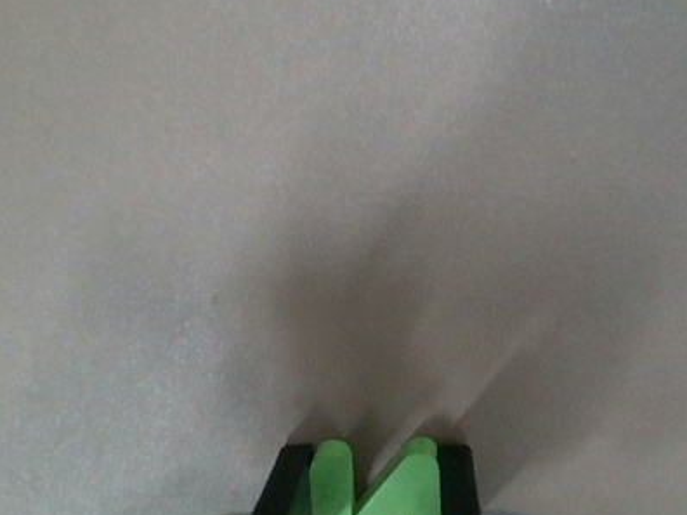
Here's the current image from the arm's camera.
From where the picture was taken, the point at (604, 70) is about 5.3 inches away.
The point at (604, 70) and the point at (443, 404) are 3.3 inches apart.
distance from the point at (257, 337) to the point at (196, 332) is roughly 0.6 inches
